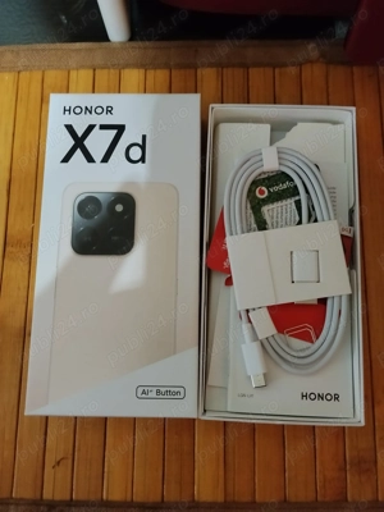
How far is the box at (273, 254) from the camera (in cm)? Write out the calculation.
Edges: (281, 104), (281, 423)
True size ≈ 19.0 cm
Apparent size = 423 - 104 = 319 px
Focal length ≈ 430 px
Distance = focal length · true size / apparent size = 430 · 19.0 / 319 = 25.6 cm
